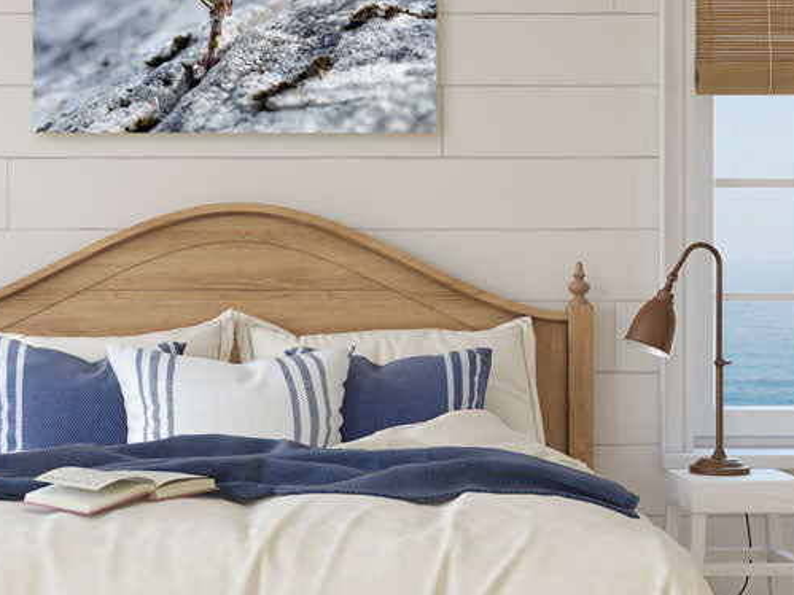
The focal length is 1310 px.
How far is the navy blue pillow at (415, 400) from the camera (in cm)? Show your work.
Endpoints: (343, 398), (486, 391)
Actual size ≈ 35.4 cm
Apparent size = √((486 − 343)² + (398 − 391)²) = 143 px
Distance = focal length × actual size / apparent size = 1310 × 35.4 / 143 = 324.3 cm
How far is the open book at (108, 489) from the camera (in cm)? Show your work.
Endpoints: (34, 479), (217, 488)
Actual size ≈ 34.0 cm
Apparent size = √((217 − 34)² + (488 − 479)²) = 183 px
Distance = focal length × actual size / apparent size = 1310 × 34.0 / 183 = 243.4 cm
